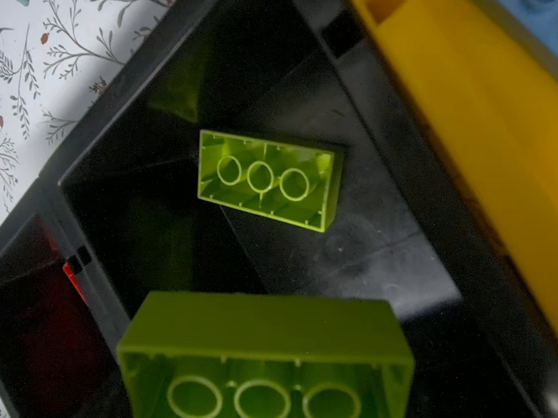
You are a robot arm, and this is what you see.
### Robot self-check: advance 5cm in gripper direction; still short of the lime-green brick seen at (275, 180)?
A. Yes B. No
A

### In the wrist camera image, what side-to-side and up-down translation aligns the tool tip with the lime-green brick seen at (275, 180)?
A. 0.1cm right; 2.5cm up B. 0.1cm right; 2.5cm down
A

